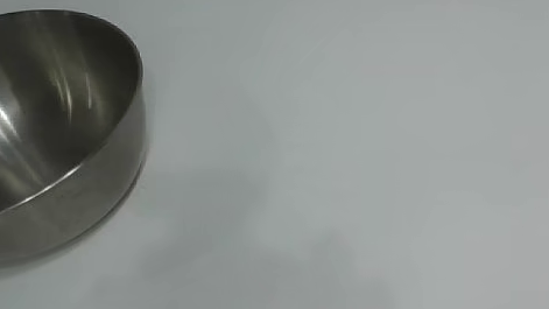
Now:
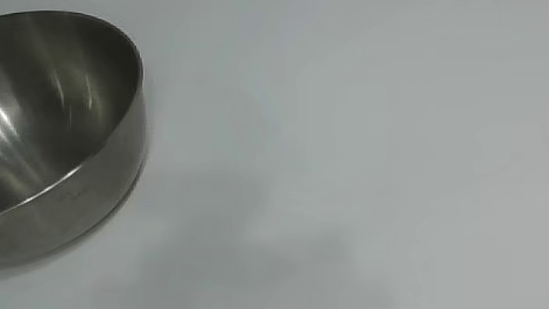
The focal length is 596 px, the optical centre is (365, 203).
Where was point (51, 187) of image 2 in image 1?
[51, 186]
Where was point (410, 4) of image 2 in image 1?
[411, 4]
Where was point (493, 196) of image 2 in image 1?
[493, 196]
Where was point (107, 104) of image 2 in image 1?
[107, 103]
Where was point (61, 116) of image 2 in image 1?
[60, 115]
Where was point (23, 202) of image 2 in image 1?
[22, 201]
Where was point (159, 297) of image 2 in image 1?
[158, 297]
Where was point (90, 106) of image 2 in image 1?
[89, 106]
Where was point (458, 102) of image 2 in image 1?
[458, 101]
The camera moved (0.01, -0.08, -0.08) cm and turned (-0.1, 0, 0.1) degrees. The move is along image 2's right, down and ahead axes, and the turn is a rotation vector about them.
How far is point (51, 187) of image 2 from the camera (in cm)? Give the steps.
In image 1: (51, 186)
Lens distortion: small
Corrected for the turn = (51, 186) rotated by (0.1, 0, -0.1) degrees = (51, 186)
Parallax in y = 186 - 187 = -1 px, too small to triangulate
Depth: about 32.3 cm
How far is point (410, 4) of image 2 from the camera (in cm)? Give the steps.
In image 1: (411, 4)
Lens distortion: small
Corrected for the turn = (411, 4) rotated by (0.1, 0, -0.1) degrees = (411, 3)
Parallax in x = 411 - 410 = 1 px, too small to triangulate
Depth: about 58.1 cm
